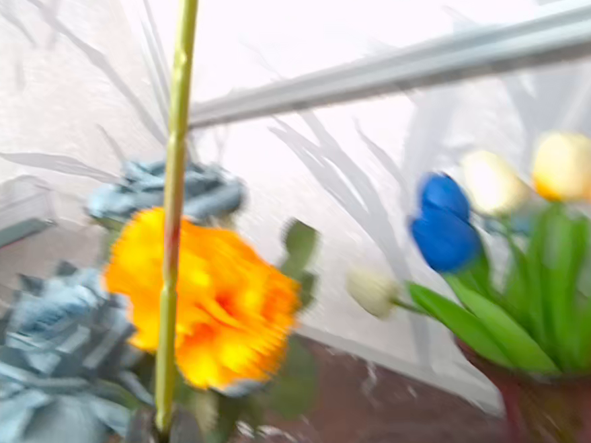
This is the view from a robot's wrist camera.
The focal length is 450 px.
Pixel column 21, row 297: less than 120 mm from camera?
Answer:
no
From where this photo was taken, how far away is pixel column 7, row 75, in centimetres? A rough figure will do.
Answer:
64 cm
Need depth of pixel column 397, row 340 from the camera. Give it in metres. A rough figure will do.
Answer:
0.75 m
